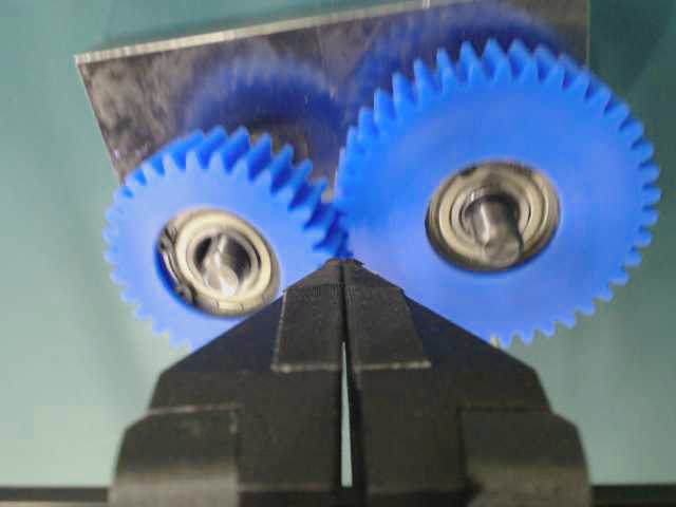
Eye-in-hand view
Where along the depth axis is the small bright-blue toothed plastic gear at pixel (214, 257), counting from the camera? 178 mm
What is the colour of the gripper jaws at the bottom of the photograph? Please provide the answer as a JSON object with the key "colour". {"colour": "black"}
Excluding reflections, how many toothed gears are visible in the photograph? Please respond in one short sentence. There are two toothed gears visible.
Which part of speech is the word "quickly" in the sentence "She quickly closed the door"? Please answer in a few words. It is an adverb.
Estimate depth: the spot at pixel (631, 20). 208 mm
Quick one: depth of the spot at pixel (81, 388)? 298 mm
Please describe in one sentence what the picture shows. The picture shows blue toothed gears with metal bearings and shafts in front of a reflective metal plate, with the jaws of a gripper in the foreground.
